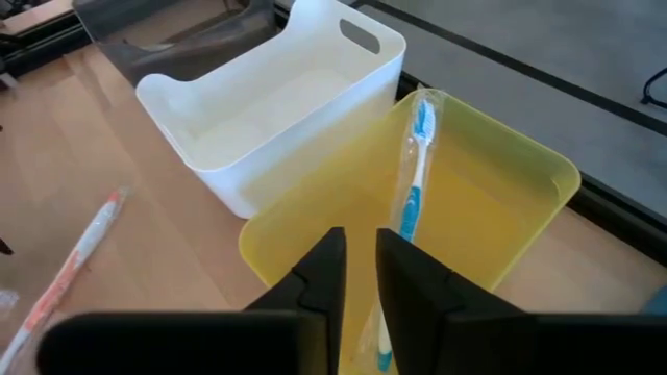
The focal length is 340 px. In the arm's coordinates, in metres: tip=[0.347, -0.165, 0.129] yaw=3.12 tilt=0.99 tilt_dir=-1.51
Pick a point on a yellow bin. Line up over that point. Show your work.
Yellow bin: at (490, 208)
Going straight down, the gripper lands at: (375, 336)
Gap right in the picture ≈ 0.097 m
Gap up in the picture ≈ 0.092 m
Picture right, in the arm's axes = (cos(yaw), sin(yaw)) = (cos(3.12), sin(3.12)) = (-1.000, 0.022)
Picture up, in the arm's axes = (-sin(yaw), cos(yaw)) = (-0.022, -1.000)
Move = gap right × picture right + gap up × picture up = 0.097 × (-1.000, 0.022) + 0.092 × (-0.022, -1.000) = (-0.099, -0.090) m
New position = tip + move = (0.347, -0.165) + (-0.099, -0.090) = (0.248, -0.255) m
Length of the move = √((-0.099)² + (-0.090)²) = 0.134 m
Lined up before moving (within 0.02 m)? 0.134 ≥ 0.02, so no
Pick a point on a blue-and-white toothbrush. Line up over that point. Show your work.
Blue-and-white toothbrush: at (411, 211)
Going straight down, the gripper lands at: (375, 336)
Gap right in the picture ≈ 0.030 m
Gap up in the picture ≈ 0.071 m
Picture right, in the arm's axes = (cos(yaw), sin(yaw)) = (cos(3.12), sin(3.12)) = (-1.000, 0.022)
Picture up, in the arm's axes = (-sin(yaw), cos(yaw)) = (-0.022, -1.000)
Move = gap right × picture right + gap up × picture up = 0.030 × (-1.000, 0.022) + 0.071 × (-0.022, -1.000) = (-0.032, -0.070) m
New position = tip + move = (0.347, -0.165) + (-0.032, -0.070) = (0.315, -0.235) m
Length of the move = √((-0.032)² + (-0.070)²) = 0.077 m
Lined up before moving (within 0.02 m)? 0.077 ≥ 0.02, so no
